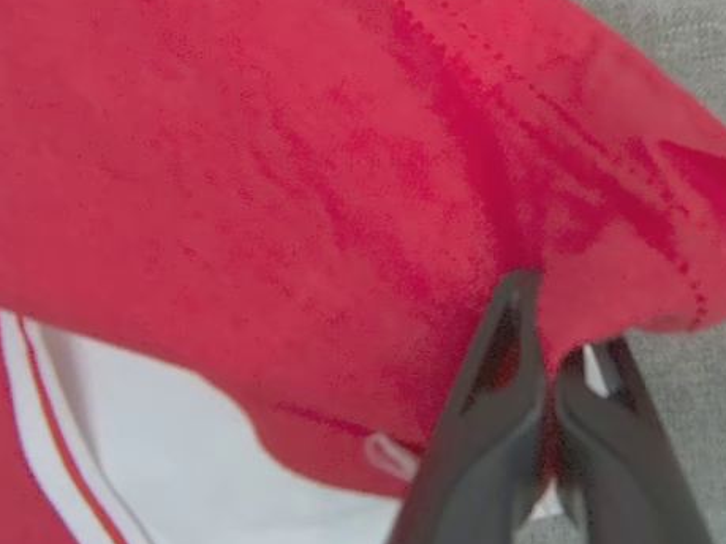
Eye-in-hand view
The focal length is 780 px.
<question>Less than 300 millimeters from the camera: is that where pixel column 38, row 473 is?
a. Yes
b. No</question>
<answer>a</answer>
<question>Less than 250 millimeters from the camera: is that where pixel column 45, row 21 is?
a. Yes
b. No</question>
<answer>a</answer>
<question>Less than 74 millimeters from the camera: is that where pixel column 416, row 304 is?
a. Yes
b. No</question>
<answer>b</answer>
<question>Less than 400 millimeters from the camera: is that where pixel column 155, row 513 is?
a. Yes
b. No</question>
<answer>a</answer>
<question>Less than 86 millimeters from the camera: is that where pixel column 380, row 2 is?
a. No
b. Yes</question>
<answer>a</answer>
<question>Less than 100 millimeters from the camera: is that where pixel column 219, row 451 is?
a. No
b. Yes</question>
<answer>a</answer>
